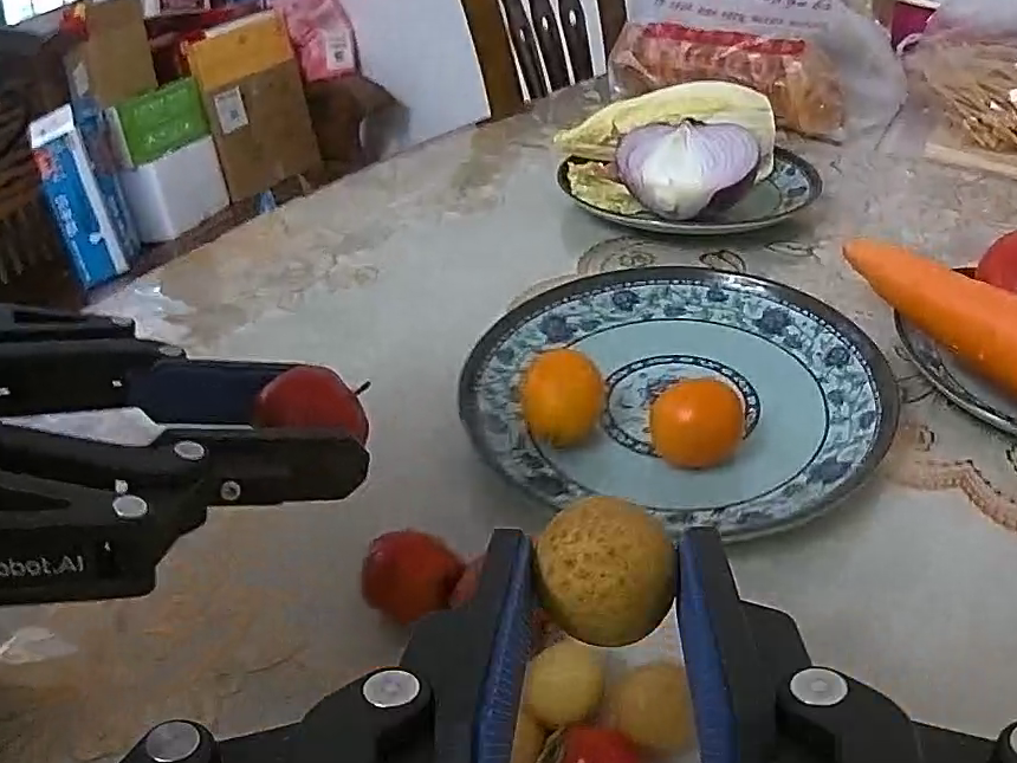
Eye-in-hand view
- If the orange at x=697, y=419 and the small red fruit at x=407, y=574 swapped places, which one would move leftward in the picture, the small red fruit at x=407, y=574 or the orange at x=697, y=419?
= the orange
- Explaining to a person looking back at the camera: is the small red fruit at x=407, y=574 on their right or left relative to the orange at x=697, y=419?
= right
